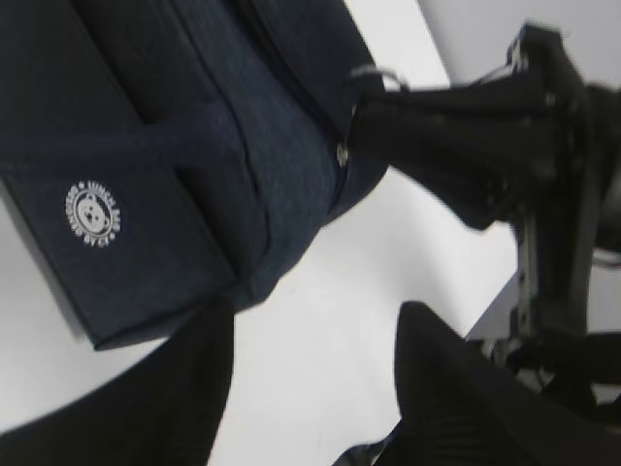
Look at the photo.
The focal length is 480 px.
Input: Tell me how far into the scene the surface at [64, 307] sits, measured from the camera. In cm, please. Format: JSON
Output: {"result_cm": 29.5}
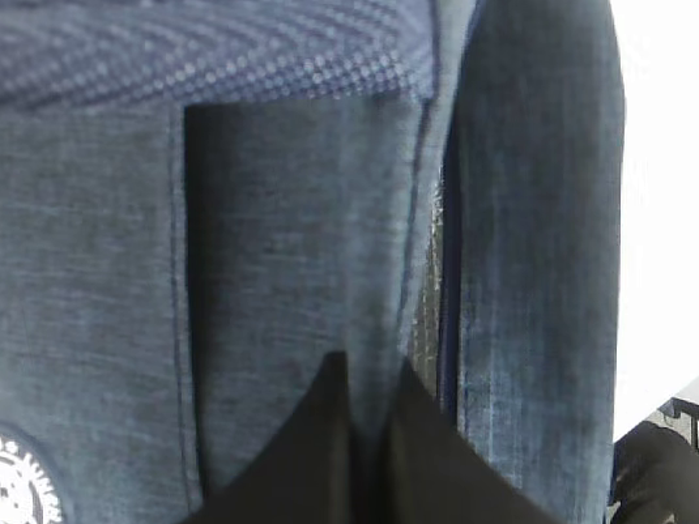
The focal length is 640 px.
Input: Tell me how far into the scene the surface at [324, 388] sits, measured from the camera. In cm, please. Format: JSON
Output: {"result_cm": 10.1}
